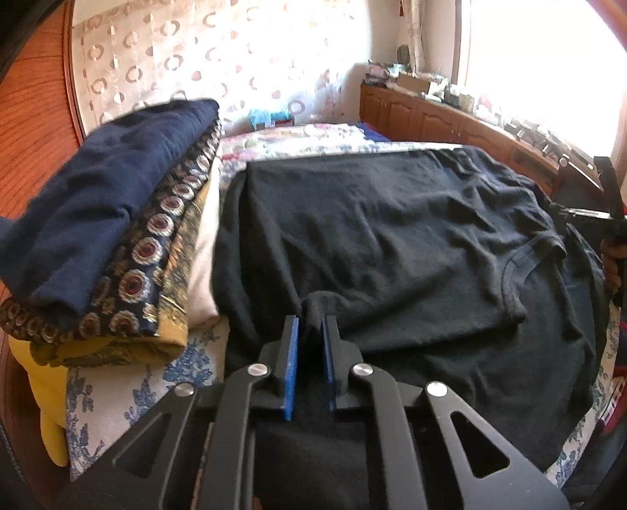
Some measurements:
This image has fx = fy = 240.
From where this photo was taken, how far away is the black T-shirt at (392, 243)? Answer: 0.163 m
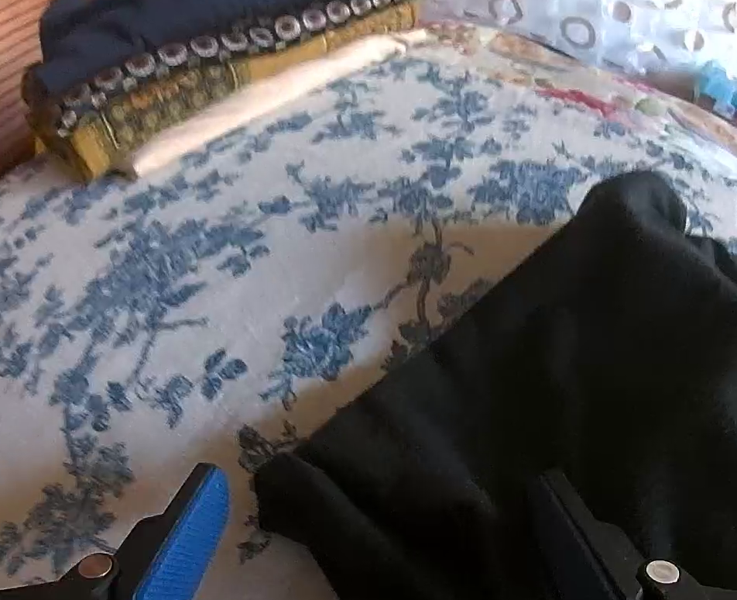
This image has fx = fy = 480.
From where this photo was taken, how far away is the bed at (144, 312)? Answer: 0.177 m
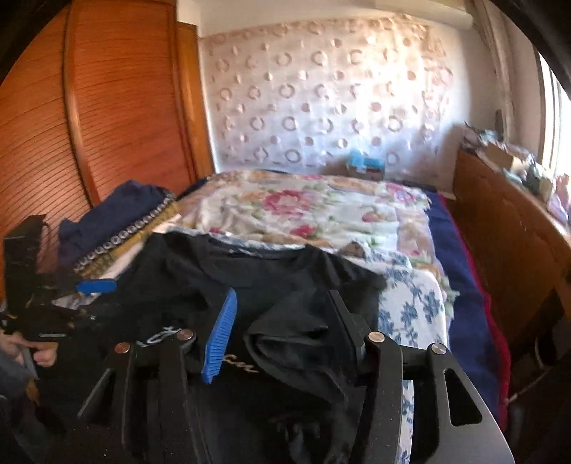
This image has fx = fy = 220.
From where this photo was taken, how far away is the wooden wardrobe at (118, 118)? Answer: 0.702 m
